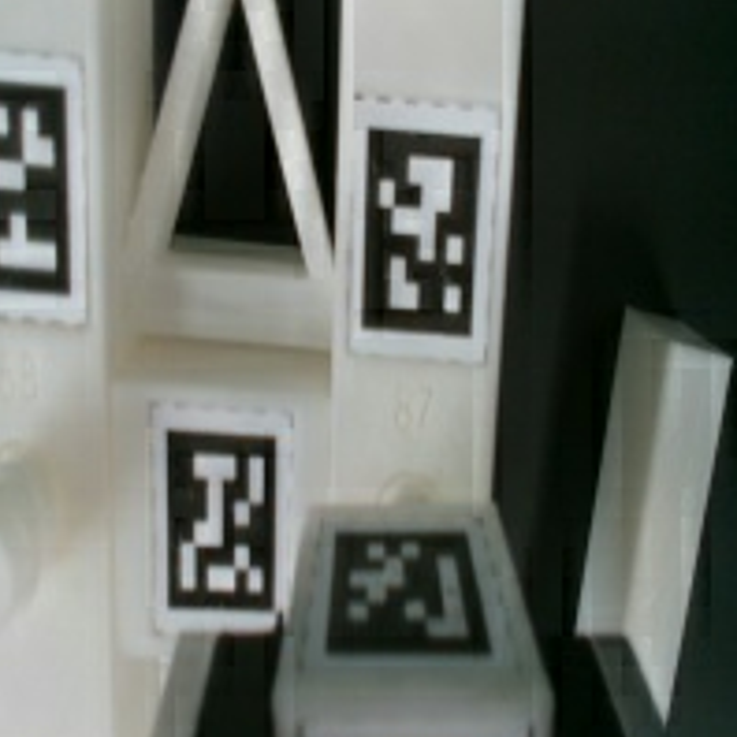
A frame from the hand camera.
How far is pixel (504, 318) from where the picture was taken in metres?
0.207 meters
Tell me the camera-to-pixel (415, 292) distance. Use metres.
0.104 meters
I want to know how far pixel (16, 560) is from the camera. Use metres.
0.093 meters
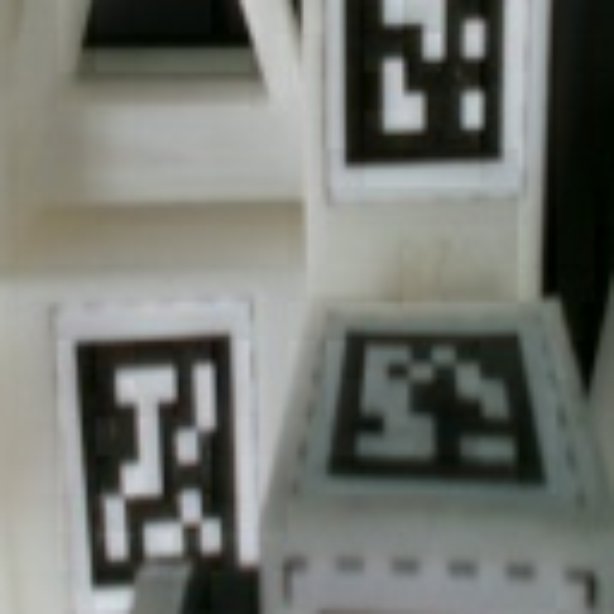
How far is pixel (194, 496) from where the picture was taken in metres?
0.104 meters
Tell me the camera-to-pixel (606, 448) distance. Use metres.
0.195 meters
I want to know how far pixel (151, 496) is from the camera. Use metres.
0.104 meters
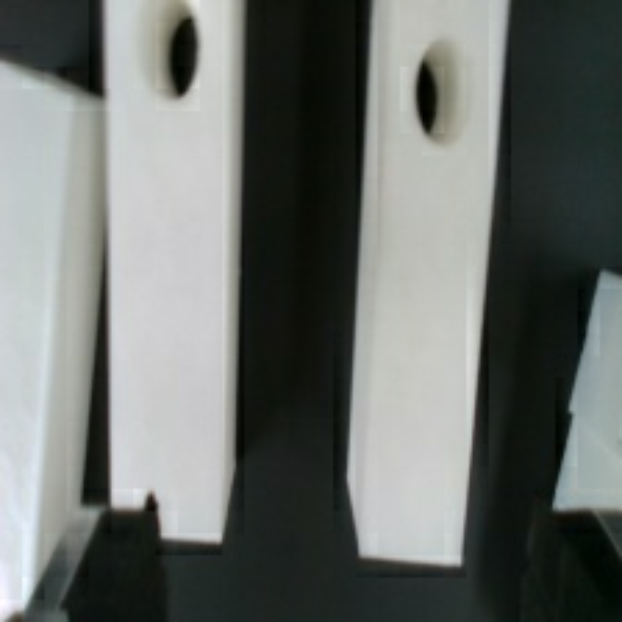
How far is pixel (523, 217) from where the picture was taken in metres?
0.152 meters
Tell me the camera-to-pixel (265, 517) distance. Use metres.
0.158 meters
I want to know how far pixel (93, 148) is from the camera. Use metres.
0.127 meters
